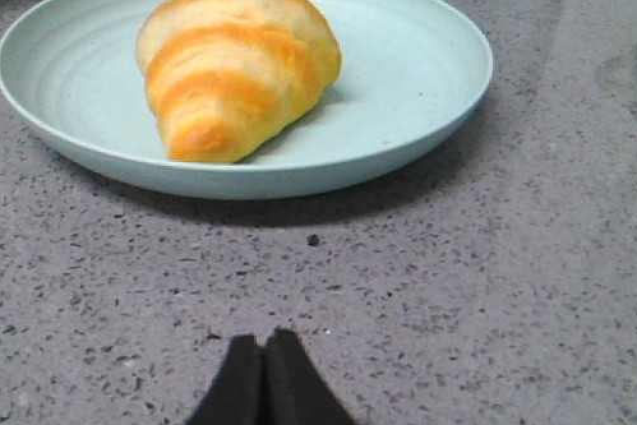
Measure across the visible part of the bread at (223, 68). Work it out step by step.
True size ~ 7.6 cm
Endpoints: (150, 107), (322, 17)
Size in the image = sqrt((322 - 150)**2 + (107 - 17)**2) = 194 px
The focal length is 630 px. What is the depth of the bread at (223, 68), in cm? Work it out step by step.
Depth = focal length * true size / size in the image = 630 * 7.6 / 194 = 24.7 cm
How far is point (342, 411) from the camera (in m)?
0.085
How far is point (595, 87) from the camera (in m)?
0.294
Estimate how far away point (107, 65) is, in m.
0.294
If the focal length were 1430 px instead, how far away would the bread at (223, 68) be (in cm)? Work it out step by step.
Depth = focal length * true size / size in the image = 1430 * 7.6 / 194 = 56.0 cm
